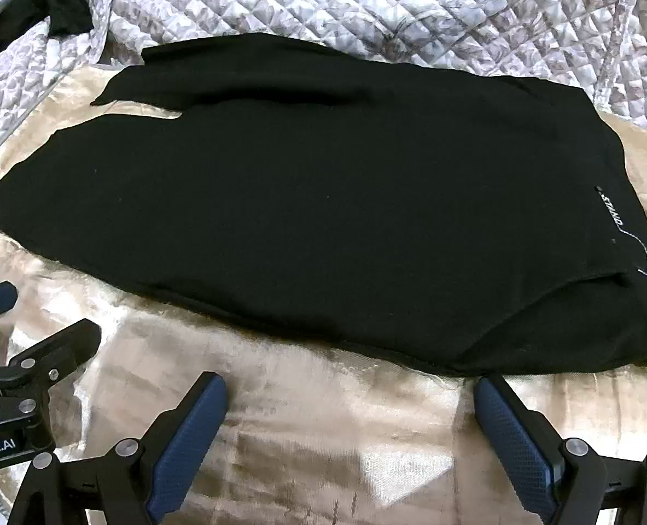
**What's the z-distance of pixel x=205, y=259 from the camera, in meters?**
Approx. 0.139 m.

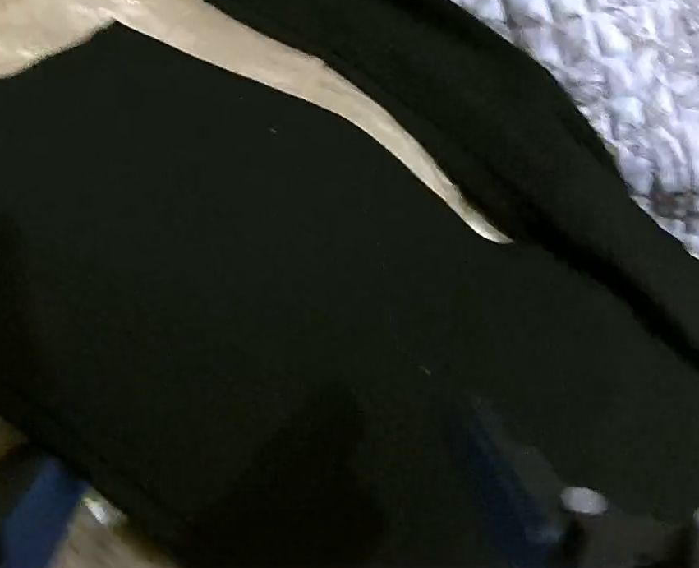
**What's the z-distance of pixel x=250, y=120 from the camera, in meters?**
Approx. 0.175 m.

